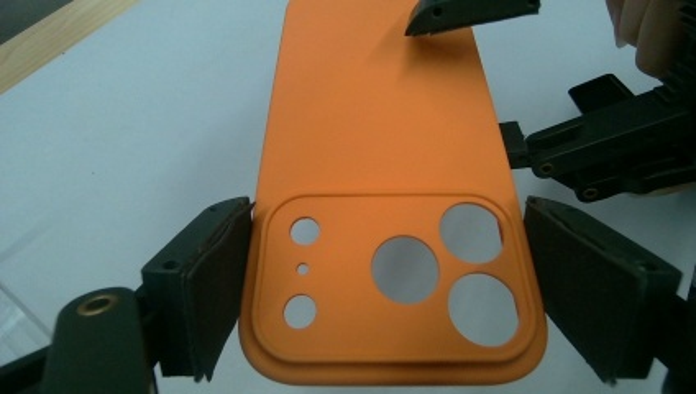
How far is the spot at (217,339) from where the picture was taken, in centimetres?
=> roughly 7.0 cm
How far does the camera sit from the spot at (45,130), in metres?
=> roughly 0.278 m
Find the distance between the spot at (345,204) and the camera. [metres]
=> roughly 0.089 m
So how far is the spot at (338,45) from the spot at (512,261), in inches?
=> roughly 3.5 in
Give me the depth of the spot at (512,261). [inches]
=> roughly 3.2 in
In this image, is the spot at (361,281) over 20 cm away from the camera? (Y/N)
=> N
